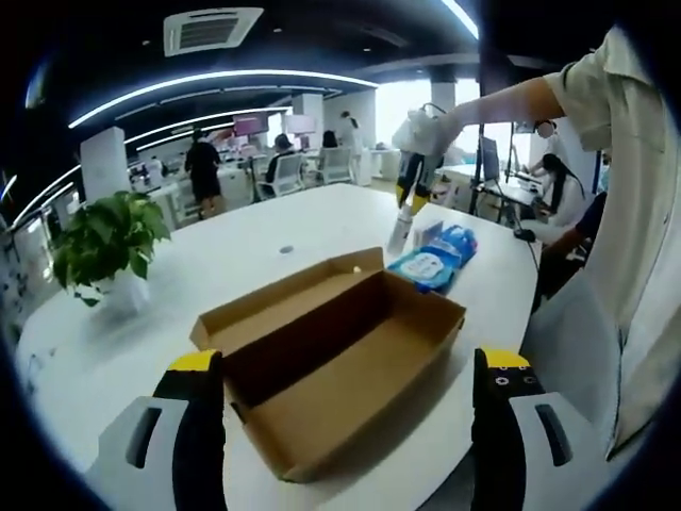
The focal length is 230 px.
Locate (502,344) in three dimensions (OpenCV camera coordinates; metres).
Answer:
(0.266, 0.157, 0.299)

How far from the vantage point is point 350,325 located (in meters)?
0.34

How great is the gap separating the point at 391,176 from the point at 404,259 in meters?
4.75

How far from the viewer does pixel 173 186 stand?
2272 millimetres

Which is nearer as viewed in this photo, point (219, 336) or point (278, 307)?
point (219, 336)

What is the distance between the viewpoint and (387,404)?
0.555 feet

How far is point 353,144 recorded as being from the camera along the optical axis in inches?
131.31

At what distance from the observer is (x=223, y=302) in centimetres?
42.1

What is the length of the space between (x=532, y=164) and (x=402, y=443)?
4.30 meters

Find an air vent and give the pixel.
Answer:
[211,29]

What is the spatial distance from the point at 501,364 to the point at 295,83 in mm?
6265

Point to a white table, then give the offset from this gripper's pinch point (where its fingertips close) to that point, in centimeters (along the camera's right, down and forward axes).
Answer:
(319, 218), offset (-10.5, -18.0, 70.0)

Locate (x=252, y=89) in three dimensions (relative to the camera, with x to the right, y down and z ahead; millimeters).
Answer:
(-2367, -4029, 4076)

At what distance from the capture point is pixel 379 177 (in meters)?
4.99

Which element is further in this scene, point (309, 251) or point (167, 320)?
point (309, 251)

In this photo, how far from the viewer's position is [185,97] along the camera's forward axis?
9.820 ft

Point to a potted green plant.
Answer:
[104, 240]

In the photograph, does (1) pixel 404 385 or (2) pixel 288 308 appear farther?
(2) pixel 288 308

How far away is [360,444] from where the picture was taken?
0.19 meters

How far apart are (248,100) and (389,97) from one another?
3.90m
